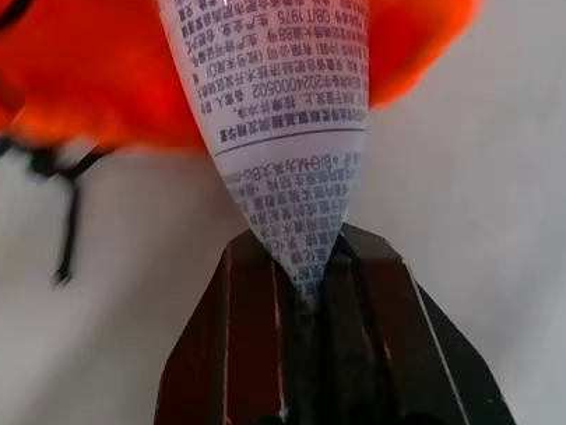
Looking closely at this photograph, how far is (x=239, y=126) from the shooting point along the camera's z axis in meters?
0.074

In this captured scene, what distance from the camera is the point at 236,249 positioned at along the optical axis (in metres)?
0.076

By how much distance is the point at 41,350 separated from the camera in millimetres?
111

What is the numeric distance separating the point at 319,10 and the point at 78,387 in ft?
0.283

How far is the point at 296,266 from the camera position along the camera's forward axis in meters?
0.074

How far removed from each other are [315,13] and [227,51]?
0.52 inches

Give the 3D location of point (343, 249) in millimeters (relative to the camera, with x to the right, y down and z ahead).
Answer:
(8, 5, 79)

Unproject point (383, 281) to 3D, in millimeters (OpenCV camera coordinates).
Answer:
(12, 9, 70)

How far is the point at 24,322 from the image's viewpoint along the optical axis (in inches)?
4.41

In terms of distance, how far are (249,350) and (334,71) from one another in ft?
0.128

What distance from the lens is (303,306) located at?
7.4 cm

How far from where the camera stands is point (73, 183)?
0.117 m

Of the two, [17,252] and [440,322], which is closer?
[440,322]

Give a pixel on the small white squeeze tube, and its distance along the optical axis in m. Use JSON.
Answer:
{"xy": [269, 66], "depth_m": 0.074}

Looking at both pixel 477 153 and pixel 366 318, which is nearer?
pixel 366 318

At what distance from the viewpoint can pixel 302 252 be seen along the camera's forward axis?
0.074 m
